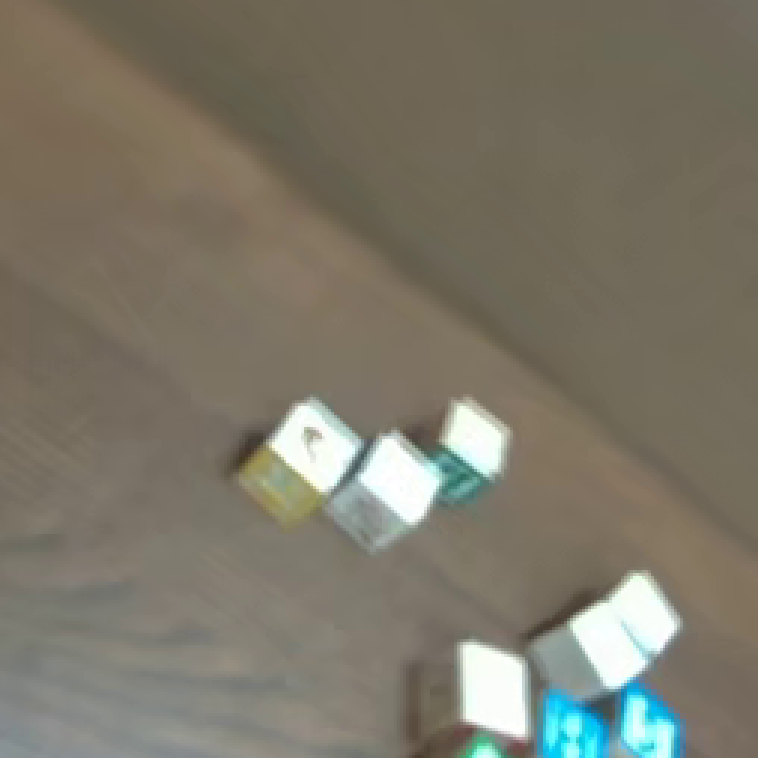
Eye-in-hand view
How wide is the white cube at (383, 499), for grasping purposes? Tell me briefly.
To fit around the white cube at (383, 499), the fingers should spread 4.5 cm.
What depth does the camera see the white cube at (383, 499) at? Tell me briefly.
The camera is separated from the white cube at (383, 499) by 39.0 cm.
